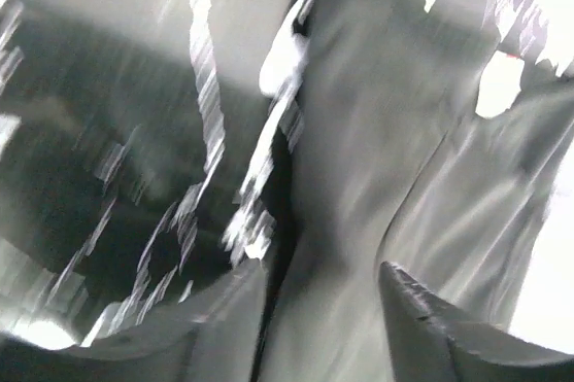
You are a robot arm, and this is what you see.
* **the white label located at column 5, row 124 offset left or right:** Left by 7.3 centimeters
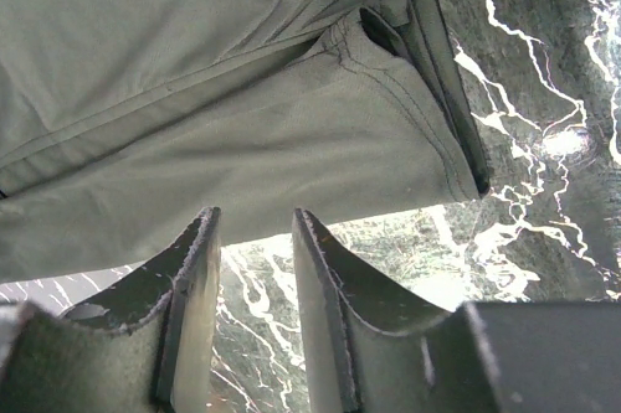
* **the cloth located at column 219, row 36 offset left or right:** Left by 2.0 centimeters
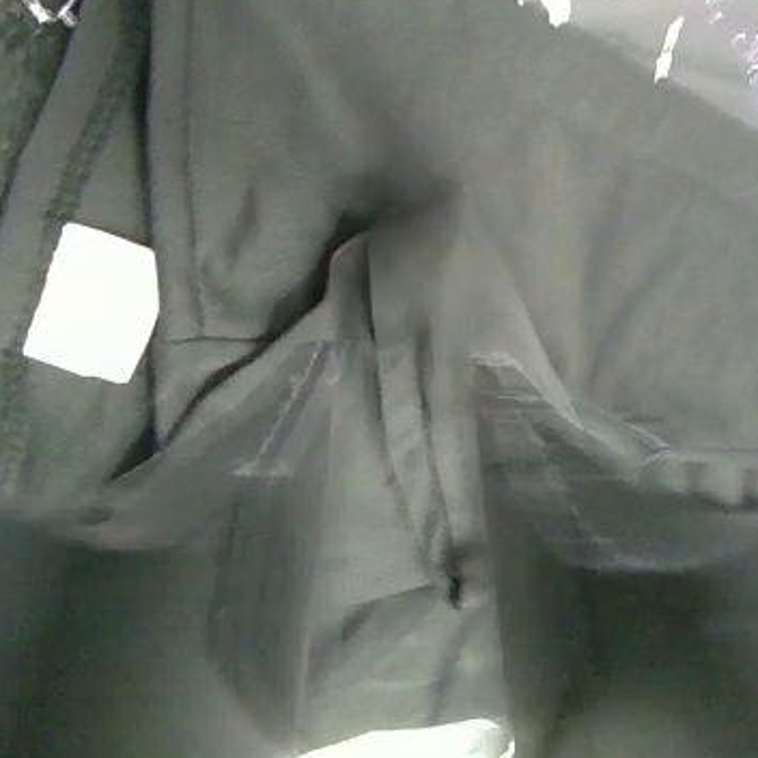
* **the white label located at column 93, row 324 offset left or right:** Left by 6.8 centimeters
